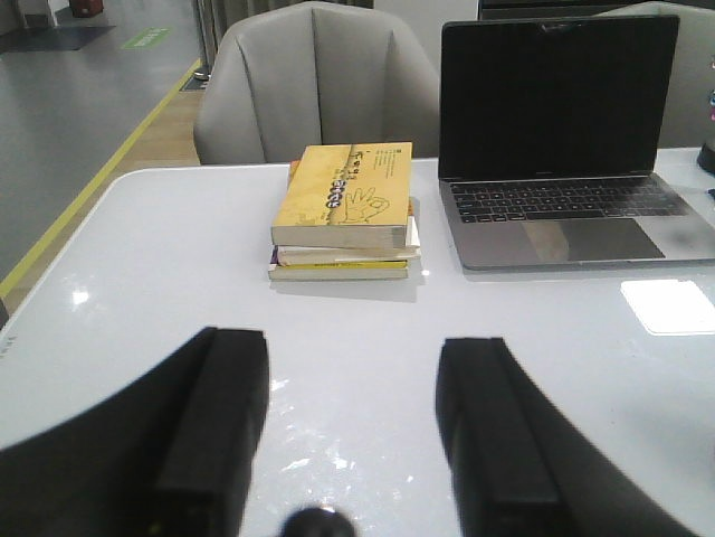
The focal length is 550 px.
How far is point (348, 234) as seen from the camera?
581mm

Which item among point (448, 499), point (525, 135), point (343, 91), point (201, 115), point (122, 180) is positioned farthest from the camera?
point (343, 91)

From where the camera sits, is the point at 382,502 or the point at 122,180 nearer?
the point at 382,502

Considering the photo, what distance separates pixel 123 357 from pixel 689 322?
0.541m

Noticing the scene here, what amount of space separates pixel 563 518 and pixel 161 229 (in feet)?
2.293

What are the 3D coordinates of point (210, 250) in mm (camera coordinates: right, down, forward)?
(-179, 8, 665)

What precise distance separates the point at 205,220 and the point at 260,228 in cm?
8.0

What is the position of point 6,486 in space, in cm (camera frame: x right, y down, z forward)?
(-3.9, 2.7, 6.2)

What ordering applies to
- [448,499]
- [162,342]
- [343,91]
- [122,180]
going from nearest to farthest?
1. [448,499]
2. [162,342]
3. [122,180]
4. [343,91]

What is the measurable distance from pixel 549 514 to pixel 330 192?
1.903 feet

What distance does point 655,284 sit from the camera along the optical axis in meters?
0.581

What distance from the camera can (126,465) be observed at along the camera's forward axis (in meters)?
0.069

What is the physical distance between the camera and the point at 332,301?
0.578 meters

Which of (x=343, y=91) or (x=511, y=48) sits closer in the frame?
(x=511, y=48)

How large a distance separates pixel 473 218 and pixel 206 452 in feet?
2.076

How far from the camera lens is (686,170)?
2.611 ft

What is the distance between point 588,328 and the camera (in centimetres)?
53.0

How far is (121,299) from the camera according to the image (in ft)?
1.943

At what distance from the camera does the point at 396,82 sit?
104.6 centimetres

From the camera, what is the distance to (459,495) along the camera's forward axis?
9.0 centimetres

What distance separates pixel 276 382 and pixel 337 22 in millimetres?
791

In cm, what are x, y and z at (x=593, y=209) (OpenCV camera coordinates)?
(29.7, -4.2, 69.4)

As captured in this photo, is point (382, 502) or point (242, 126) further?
point (242, 126)
